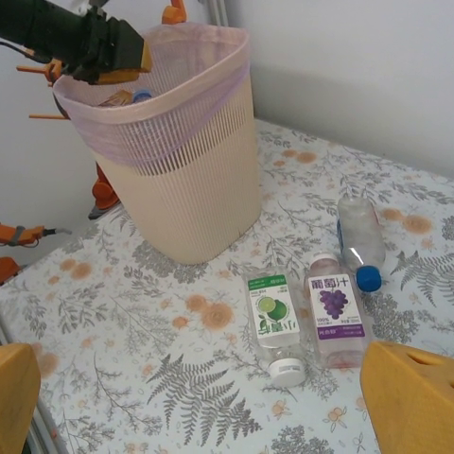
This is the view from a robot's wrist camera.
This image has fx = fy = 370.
Input: To move the grape-label bottle at (334, 312) off the picture by the shortest route, should it be slid right or left?
Output: right
Input: Which side of the photo is the grape-label bottle at (334, 312) not on, right or left?
Output: left
